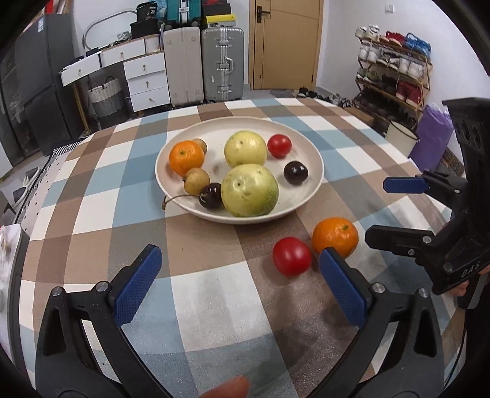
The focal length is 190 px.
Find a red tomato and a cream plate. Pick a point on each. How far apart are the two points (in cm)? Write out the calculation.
Red tomato: pixel (279, 146), depth ≈ 26.6 cm
Cream plate: pixel (312, 153), depth ≈ 26.1 cm
Gap in the image plane ≈ 5.0 cm
Depth gap = 26.6 - 26.1 = 0.5 cm
Distance = √(gap in the image plane² + depth gap²) = √(5.0² + 0.5²) = 5.0 cm
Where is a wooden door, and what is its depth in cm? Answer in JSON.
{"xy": [284, 43], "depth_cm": 199.3}
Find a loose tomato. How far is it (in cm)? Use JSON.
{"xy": [291, 256], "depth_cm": 14.7}
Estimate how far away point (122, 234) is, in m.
0.186
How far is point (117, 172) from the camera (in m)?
0.266
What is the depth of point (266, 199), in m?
0.165
